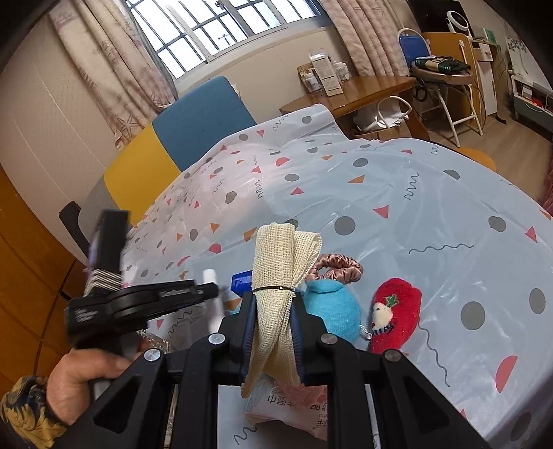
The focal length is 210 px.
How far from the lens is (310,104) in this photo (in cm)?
77.9

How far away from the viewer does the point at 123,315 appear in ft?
0.366

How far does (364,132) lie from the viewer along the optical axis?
28.37 inches

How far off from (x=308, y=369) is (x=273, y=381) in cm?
14.5

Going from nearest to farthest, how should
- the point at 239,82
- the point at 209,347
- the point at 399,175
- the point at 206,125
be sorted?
the point at 209,347
the point at 399,175
the point at 206,125
the point at 239,82

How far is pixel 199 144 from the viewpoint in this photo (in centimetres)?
79.2

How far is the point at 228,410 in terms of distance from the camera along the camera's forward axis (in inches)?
7.71

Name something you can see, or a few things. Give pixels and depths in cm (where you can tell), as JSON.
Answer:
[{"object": "folding chair", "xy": [446, 72]}, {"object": "wooden desk", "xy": [359, 89], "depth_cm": 66.7}, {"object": "folded cream mesh cloth", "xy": [280, 262]}, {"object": "scrunchie", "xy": [340, 266], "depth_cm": 25.3}, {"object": "printed packet", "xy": [294, 409], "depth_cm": 14.4}]

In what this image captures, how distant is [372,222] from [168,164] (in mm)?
857

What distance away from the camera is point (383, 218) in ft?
0.895

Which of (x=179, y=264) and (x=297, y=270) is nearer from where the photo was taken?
(x=297, y=270)

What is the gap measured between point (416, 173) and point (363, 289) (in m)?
0.227

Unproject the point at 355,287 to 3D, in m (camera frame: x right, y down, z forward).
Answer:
(0.099, 0.054, 0.233)

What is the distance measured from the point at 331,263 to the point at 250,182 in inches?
10.83

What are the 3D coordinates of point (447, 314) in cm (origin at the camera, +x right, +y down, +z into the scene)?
(17.9, 7.4, 15.2)

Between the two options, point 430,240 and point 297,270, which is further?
point 430,240

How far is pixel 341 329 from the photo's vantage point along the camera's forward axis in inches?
6.47

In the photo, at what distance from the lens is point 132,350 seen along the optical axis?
119mm
